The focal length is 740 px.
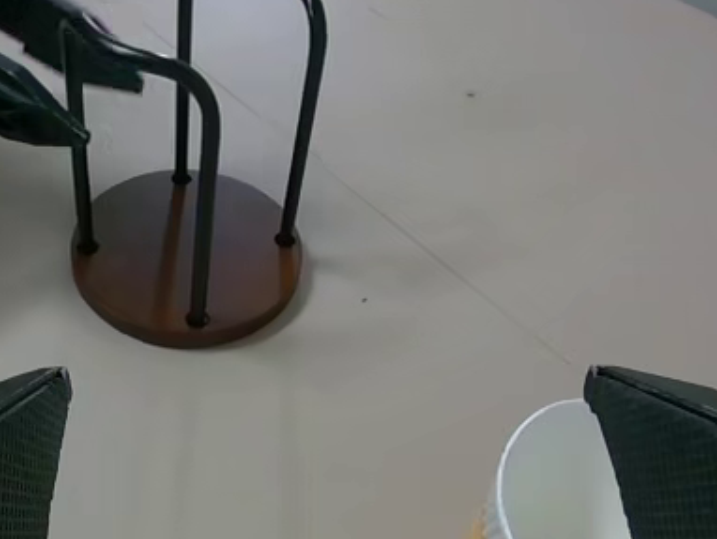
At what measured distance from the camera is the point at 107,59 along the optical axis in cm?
26.9

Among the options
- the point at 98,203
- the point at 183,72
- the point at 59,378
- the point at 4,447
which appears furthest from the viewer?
the point at 98,203

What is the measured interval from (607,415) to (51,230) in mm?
279

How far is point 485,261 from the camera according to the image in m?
0.368

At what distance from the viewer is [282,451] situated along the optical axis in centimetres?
27.4

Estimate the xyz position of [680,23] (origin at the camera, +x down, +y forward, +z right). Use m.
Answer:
(-0.185, 0.604, 0.240)

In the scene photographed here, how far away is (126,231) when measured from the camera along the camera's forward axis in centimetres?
32.1

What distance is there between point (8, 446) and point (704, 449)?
74 millimetres

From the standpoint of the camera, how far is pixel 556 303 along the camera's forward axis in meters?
0.359

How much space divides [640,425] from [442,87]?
393 millimetres

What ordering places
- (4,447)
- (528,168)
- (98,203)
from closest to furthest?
(4,447), (98,203), (528,168)

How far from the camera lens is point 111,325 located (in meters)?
0.294

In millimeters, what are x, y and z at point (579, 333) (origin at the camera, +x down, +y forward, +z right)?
(29, 349, 98)

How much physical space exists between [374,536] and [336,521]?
0.014 metres

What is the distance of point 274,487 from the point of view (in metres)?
0.264

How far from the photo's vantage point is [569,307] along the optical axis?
0.359 metres

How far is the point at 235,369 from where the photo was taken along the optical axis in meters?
0.294

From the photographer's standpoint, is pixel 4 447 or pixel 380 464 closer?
pixel 4 447

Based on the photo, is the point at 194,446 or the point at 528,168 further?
the point at 528,168

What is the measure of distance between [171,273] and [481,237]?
156 mm

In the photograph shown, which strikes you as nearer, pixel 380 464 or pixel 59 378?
pixel 59 378

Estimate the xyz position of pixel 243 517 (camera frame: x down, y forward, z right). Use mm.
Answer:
(87, 253, -40)

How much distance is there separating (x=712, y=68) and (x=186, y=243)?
41.2 cm
